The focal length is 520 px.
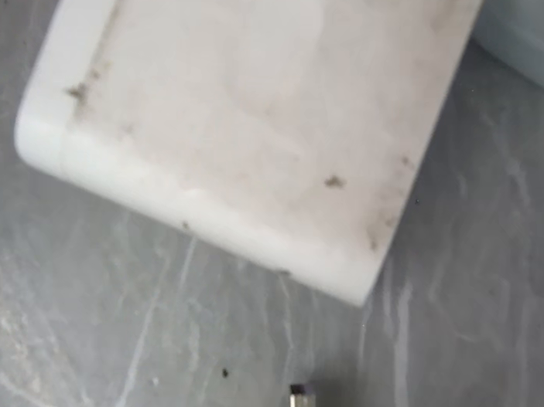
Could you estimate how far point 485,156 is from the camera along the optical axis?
102 millimetres

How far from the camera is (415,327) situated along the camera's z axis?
99 millimetres

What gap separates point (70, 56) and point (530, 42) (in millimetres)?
75

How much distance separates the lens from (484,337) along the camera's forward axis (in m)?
0.10

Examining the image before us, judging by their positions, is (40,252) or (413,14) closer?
(413,14)

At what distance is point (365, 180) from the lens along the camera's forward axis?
2.86 inches

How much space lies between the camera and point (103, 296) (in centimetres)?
10.5

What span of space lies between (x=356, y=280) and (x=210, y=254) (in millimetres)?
41

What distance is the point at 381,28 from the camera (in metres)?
0.08

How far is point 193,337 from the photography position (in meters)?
0.10

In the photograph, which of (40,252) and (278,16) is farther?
(40,252)

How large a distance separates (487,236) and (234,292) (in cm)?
5.1

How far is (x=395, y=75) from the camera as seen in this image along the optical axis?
0.07 meters

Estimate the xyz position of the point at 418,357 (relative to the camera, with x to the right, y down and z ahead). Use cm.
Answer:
(2.9, 2.8, 9.8)

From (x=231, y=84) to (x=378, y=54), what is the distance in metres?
0.02

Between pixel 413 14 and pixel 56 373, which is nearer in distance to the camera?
pixel 413 14

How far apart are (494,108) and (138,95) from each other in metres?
0.07

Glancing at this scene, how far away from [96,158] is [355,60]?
0.127 ft

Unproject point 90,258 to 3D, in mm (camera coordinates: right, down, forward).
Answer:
(-36, 11, 107)

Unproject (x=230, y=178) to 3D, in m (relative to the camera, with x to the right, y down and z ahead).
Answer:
(-0.006, -0.003, 0.075)

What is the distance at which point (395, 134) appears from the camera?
0.240ft
